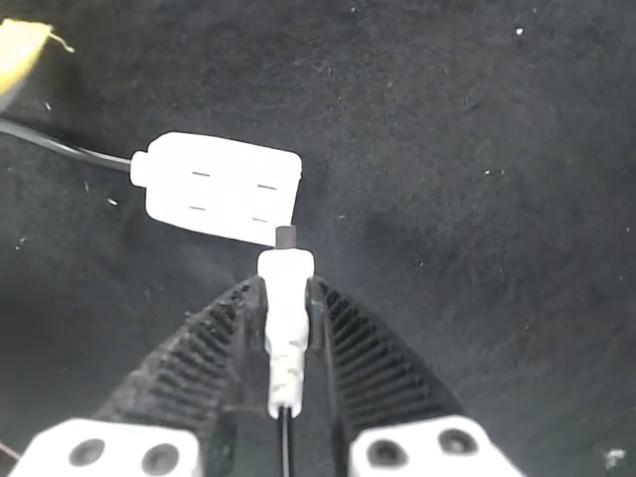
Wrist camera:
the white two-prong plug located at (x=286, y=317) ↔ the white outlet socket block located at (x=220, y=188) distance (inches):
1.9
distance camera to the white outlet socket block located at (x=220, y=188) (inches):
5.7
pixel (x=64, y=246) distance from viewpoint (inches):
6.9
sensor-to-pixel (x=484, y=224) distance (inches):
6.5
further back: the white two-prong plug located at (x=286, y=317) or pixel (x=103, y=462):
white two-prong plug located at (x=286, y=317)
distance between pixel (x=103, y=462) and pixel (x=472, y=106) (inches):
5.6
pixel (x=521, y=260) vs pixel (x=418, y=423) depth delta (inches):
3.6
